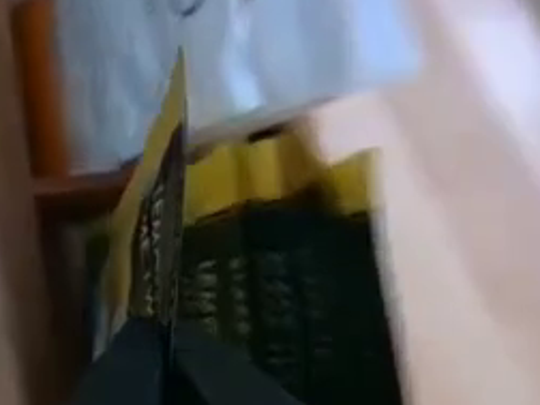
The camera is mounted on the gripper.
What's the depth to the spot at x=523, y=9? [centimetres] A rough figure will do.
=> 28 cm.
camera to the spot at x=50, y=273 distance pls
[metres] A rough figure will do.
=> 0.15 m.
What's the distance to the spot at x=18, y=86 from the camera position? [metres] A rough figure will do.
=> 0.16 m.
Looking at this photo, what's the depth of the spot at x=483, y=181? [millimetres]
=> 257 mm.
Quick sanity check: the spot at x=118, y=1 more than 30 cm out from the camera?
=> No.
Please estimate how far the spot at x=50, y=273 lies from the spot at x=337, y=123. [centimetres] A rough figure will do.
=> 12 cm.
